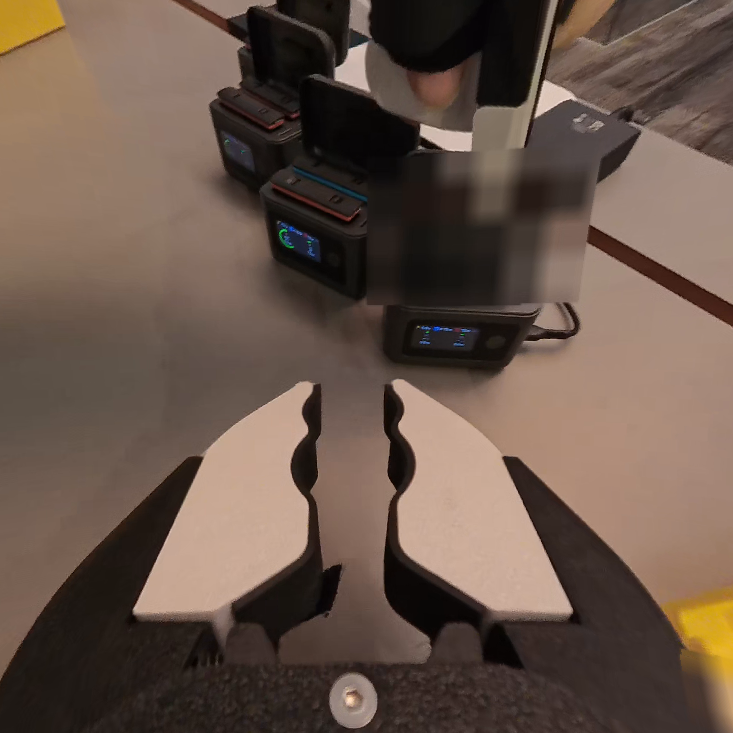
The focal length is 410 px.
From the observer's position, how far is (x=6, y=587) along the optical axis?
16.3 centimetres

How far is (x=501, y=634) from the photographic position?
5.7 centimetres

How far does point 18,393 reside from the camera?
220 millimetres

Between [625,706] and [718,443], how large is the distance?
0.23 meters

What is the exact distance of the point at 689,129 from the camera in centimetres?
191.2

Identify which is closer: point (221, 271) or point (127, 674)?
point (127, 674)

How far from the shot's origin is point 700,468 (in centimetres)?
21.2

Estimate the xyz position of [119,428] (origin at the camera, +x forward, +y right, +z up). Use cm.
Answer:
(21.0, -13.2, -3.5)

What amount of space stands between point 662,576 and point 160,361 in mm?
278

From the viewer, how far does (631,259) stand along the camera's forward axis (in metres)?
0.31

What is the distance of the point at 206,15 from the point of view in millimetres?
531

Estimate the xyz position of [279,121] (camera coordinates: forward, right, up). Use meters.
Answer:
(0.288, -0.059, 0.157)

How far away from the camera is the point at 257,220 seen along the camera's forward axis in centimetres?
31.5

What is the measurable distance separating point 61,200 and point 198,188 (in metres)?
0.10

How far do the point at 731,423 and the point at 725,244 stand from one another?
0.16 m

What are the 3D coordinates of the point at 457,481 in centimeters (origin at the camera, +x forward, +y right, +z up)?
(8.6, 1.9, -2.5)

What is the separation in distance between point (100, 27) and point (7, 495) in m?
0.56

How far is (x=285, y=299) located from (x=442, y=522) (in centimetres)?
21.9

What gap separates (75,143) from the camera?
365mm
